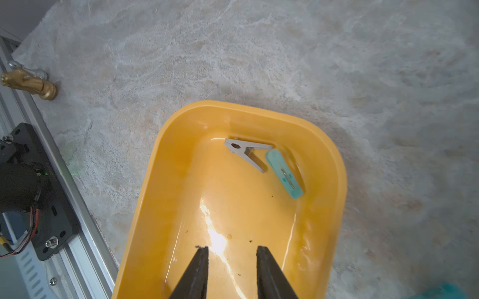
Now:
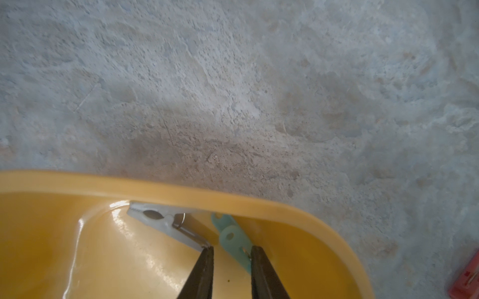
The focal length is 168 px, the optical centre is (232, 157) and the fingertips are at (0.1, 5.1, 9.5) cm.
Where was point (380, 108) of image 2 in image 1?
[402, 92]
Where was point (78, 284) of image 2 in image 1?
[194, 177]
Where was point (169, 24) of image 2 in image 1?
[251, 55]
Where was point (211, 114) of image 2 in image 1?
[270, 99]
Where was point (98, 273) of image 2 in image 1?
[204, 173]
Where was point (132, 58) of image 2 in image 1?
[232, 73]
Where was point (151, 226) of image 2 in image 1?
[234, 152]
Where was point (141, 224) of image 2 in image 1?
[229, 150]
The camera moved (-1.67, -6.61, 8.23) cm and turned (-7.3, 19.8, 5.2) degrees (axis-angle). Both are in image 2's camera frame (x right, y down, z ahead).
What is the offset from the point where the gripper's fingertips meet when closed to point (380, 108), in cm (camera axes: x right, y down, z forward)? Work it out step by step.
Match in image 1: (402, 92)
Lens distortion: small
Corrected for the turn = (402, 92) rotated by (7.3, -19.8, -5.2) degrees = (312, 74)
Shift in x = 312 − 380 = -68 px
Pixels from centre = 312 − 232 = 80 px
Depth = (focal length × move right − pixels from centre × move ahead) / shift = (168 × (-1.67) − 80 × 8.23) / (-68) = (-280.56 − 658.4) / (-68) = -938.96 / (-68) = 13.8 cm
Right of the camera ≈ 12.2 cm
Down from the camera ≈ -3.8 cm
Offset = (right, down, depth) − fingertips = (12.2, -3.8, 13.8) − (0.1, 5.1, 9.5) = (12.1, -8.9, 4.3) cm
Is that point where the fingertips would close? no
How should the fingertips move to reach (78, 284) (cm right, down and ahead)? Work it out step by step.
Match in image 1: (194, 177)
Lens distortion: small
Corrected for the turn = (194, 177) rotated by (7.3, -19.8, -5.2) degrees = (127, 163)
Shift in y = 163 − 284 = -121 px
Pixels from centre = 163 − 157 = 6 px
Depth = (focal length × move down − pixels from centre × move ahead) / shift = (168 × (-6.61) − 6 × 8.23) / (-121) = (-1110.48 − 49.38) / (-121) = -1159.86 / (-121) = 9.6 cm
Right of the camera ≈ -8.8 cm
Down from the camera ≈ 6.8 cm
Offset = (right, down, depth) − fingertips = (-8.8, 6.8, 9.6) − (0.1, 5.1, 9.5) = (-8.9, 1.7, 0.1) cm
Is that point where the fingertips would close? no
